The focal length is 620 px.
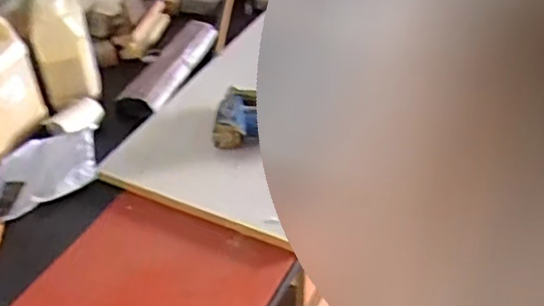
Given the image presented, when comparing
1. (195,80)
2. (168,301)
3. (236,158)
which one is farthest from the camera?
(195,80)

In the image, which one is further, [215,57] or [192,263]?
[215,57]

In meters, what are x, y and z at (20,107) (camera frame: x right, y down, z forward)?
(-0.449, -0.080, 1.101)

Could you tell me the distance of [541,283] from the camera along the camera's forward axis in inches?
33.28

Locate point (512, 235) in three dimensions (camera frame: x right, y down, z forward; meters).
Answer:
(0.329, 0.113, 0.862)

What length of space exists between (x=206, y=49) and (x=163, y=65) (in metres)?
0.137

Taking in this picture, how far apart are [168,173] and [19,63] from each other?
0.329 meters

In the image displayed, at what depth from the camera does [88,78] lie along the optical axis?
116.8 centimetres

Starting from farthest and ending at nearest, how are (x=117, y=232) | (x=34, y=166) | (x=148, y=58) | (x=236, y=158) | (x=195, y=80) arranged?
1. (x=148, y=58)
2. (x=195, y=80)
3. (x=236, y=158)
4. (x=34, y=166)
5. (x=117, y=232)

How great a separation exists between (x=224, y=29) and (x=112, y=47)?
0.859 feet

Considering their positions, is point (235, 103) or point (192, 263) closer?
point (192, 263)

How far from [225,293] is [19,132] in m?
0.505

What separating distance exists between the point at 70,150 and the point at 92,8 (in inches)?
21.51

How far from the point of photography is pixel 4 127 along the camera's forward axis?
1.061 meters

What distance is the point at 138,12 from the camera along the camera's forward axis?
1.409 metres

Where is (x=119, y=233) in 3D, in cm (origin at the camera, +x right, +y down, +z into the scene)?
(-22.7, 12.1, 92.9)

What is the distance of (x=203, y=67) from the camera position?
4.294ft

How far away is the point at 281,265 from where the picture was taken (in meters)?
0.880

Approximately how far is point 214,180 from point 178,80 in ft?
0.774

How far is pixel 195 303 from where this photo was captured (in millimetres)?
837

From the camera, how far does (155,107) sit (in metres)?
1.193

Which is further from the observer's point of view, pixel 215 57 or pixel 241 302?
pixel 215 57

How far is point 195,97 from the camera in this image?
124.3 cm
